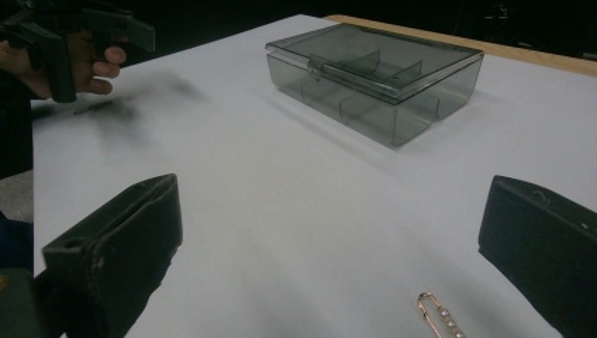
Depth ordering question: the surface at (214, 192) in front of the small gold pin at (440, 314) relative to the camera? No
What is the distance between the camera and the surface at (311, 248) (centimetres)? About 19.1 cm from the camera.
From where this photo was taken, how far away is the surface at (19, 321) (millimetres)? It's roughly 44 mm from the lens.
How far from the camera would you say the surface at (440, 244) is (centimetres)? Roughly 18.3 cm.
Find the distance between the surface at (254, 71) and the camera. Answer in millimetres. Its depth is about 429 mm.
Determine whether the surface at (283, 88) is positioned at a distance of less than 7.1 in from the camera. No
